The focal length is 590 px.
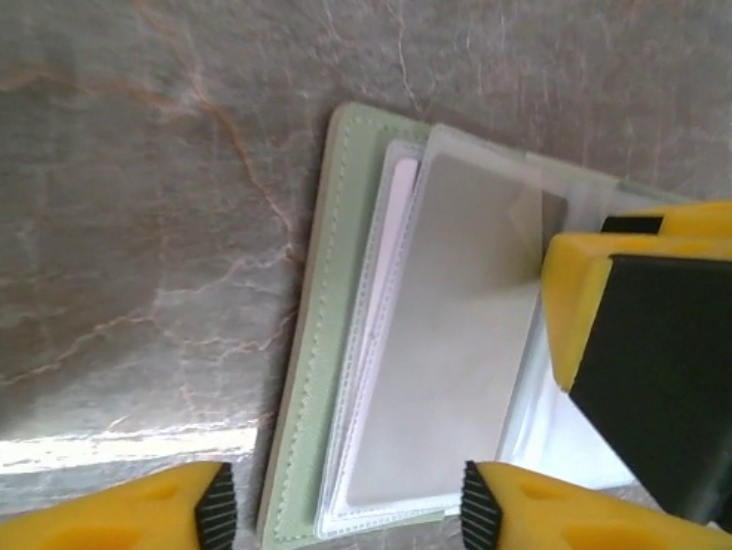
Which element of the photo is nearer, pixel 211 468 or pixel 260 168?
pixel 211 468

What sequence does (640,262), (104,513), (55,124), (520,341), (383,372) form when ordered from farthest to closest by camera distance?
(520,341)
(383,372)
(640,262)
(55,124)
(104,513)

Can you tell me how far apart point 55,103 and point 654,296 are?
115 mm

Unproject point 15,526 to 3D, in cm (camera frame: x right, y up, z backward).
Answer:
(-4.2, -3.0, -6.7)

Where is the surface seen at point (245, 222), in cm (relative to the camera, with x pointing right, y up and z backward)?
(-2.5, 1.1, -11.9)

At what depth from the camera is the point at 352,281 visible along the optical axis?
13.1cm

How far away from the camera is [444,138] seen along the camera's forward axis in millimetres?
133

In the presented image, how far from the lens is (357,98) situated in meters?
0.13

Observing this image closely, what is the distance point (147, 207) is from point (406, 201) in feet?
0.18

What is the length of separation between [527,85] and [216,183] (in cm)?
8.6

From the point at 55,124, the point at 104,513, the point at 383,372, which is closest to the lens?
the point at 104,513

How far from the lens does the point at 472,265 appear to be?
147 mm

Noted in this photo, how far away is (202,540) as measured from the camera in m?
0.08

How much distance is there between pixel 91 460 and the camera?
113 mm

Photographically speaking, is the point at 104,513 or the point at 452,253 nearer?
the point at 104,513

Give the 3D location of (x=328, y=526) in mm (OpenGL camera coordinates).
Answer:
(-9, -62, -143)

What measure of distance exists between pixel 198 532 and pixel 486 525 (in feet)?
0.13

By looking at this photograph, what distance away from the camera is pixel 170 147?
0.351ft

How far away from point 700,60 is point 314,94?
0.459ft

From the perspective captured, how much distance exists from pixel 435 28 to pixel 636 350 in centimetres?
8.2

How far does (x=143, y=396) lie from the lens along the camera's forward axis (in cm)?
11.6

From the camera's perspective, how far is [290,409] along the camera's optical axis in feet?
0.43

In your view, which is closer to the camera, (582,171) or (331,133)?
(331,133)
